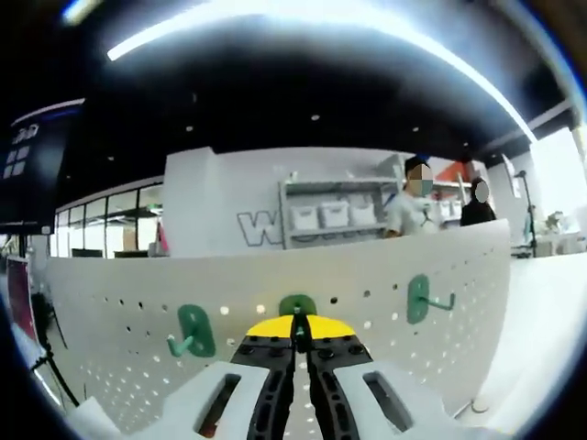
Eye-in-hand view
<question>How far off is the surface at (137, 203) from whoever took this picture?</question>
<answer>2.72 m</answer>
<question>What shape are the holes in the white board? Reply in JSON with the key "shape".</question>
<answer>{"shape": "round"}</answer>
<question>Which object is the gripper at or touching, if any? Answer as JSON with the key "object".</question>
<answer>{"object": "the middle green hook"}</answer>
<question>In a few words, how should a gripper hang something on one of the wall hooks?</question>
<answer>Lower it gently over the hook's tip.</answer>
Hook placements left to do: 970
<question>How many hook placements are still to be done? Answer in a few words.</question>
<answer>970 hook placements</answer>
